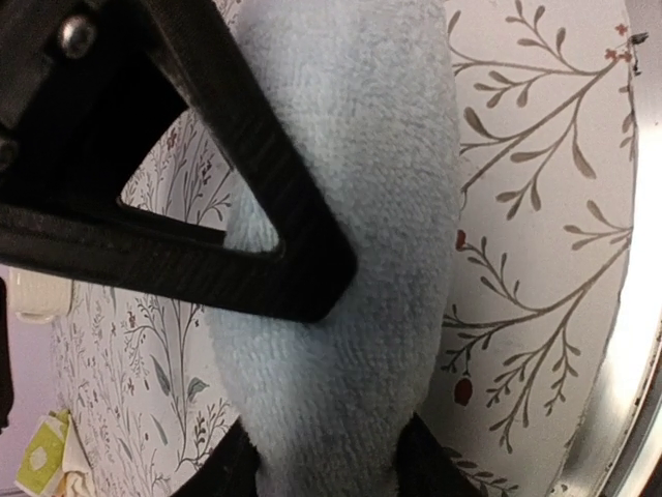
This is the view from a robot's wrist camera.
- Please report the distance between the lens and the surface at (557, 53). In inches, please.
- approximately 3.1 inches
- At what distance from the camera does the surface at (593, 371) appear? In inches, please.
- approximately 2.8 inches
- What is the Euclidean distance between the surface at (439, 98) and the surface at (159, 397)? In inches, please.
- approximately 9.3 inches
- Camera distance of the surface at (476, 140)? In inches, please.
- approximately 3.8 inches
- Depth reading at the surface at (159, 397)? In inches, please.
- approximately 8.1 inches
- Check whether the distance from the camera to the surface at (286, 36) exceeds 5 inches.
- nope
